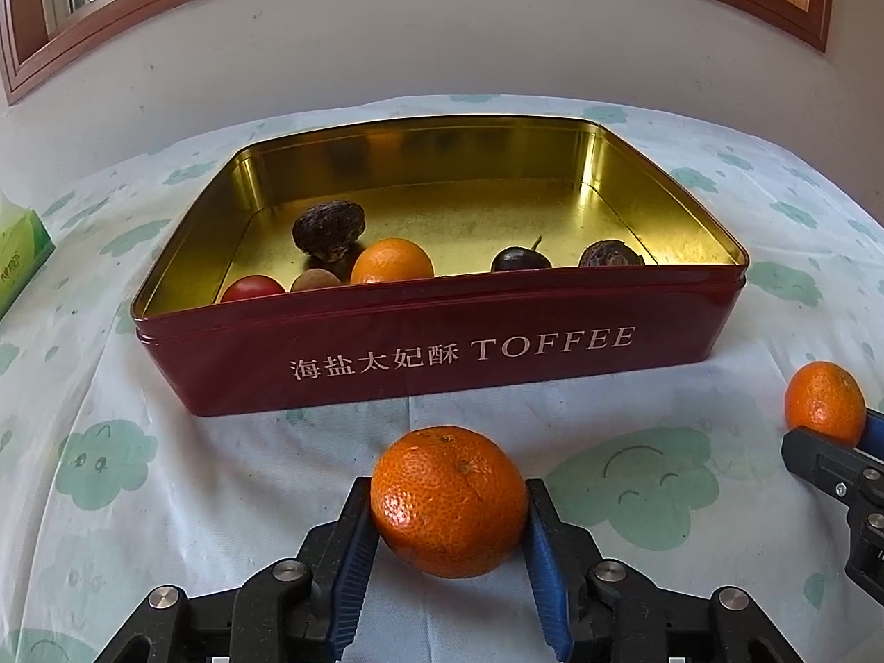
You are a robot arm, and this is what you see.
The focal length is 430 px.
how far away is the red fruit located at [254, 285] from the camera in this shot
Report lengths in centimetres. Estimated at 16.1 centimetres.
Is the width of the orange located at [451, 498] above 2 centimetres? yes
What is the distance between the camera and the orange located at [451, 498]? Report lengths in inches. The depth is 3.7 inches.
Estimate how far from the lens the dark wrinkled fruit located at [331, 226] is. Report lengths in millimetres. Roughly 194 millimetres.
